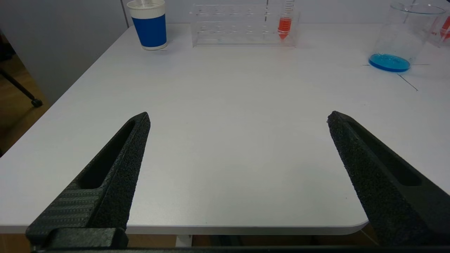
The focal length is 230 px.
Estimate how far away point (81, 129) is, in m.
0.310
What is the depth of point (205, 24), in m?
0.508
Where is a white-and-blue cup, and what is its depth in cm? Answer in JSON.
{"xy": [150, 14], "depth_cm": 46.2}
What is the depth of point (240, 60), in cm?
47.3
